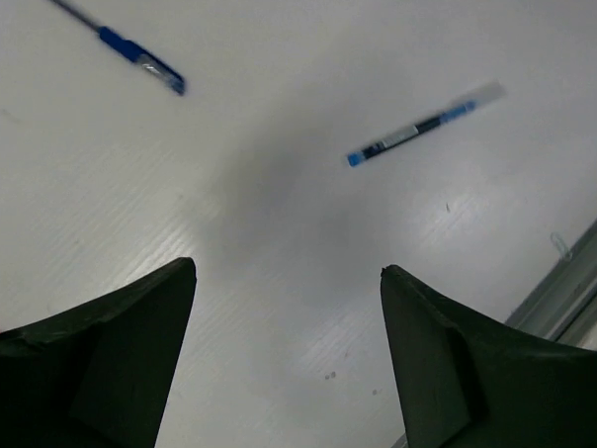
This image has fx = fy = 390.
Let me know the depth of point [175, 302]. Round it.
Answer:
13 cm
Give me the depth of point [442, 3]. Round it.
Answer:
30 cm
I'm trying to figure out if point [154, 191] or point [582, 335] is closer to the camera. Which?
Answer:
Point [154, 191]
